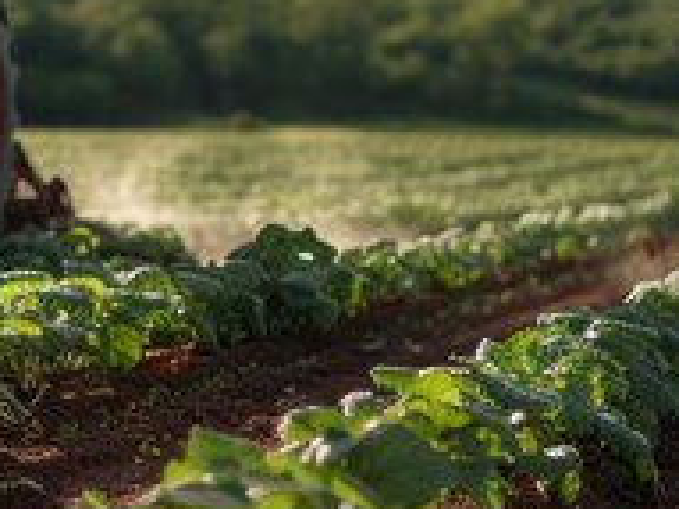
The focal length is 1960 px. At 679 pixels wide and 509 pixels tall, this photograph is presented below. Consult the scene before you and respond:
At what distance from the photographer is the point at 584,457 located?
6712mm

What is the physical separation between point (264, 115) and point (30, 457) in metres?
62.9

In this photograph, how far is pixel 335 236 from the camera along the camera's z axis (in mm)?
19535

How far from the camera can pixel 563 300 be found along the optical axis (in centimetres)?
1342

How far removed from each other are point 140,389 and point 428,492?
13.2ft

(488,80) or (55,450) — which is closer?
(55,450)

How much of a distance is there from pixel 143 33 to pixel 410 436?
59.4 metres

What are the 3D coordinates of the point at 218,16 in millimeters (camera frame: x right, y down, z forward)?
(-4503, -8864, 72532)

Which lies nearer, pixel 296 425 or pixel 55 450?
pixel 296 425

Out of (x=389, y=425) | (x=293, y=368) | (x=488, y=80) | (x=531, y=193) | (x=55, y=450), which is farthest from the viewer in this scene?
(x=488, y=80)

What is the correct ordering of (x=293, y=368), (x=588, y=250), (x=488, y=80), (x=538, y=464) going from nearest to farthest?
(x=538, y=464) → (x=293, y=368) → (x=588, y=250) → (x=488, y=80)

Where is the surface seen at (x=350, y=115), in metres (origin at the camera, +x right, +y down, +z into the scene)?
(0.39, -5.20, 73.39)

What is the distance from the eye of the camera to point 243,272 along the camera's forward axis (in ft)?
31.2

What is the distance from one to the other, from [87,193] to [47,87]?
112ft

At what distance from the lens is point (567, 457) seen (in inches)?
223

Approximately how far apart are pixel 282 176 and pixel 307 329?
2134 centimetres

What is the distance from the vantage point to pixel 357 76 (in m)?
75.1

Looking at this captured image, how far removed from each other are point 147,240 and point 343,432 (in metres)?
8.88

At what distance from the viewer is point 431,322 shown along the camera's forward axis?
11.7m

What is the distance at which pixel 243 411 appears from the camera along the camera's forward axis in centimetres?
769

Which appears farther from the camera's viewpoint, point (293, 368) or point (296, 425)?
point (293, 368)

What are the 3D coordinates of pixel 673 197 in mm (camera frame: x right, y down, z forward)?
(4307, -737, 25484)

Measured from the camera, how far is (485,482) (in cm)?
494
